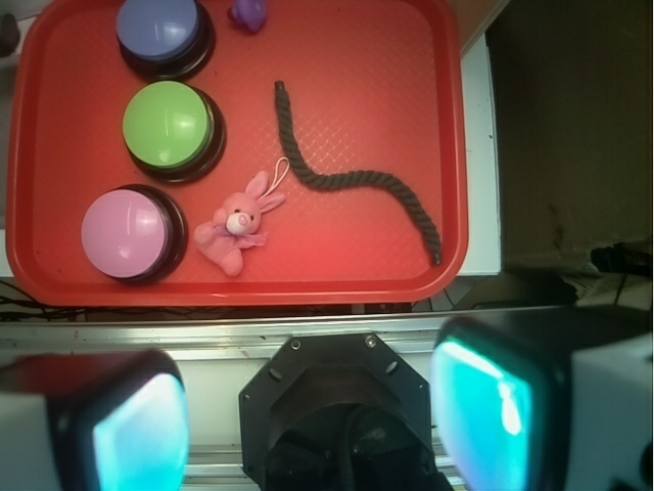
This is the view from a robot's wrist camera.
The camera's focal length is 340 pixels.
[request] What is the depth value of point (x=426, y=281)?
[reply] 29.6 cm
[request] Q: distance between point (x=334, y=172) and point (x=631, y=35)?
[reply] 23.2 cm
[request] Find a red plastic tray. Give the pixel, then the depth in centimeters.
[reply] (x=410, y=62), 30.3 cm
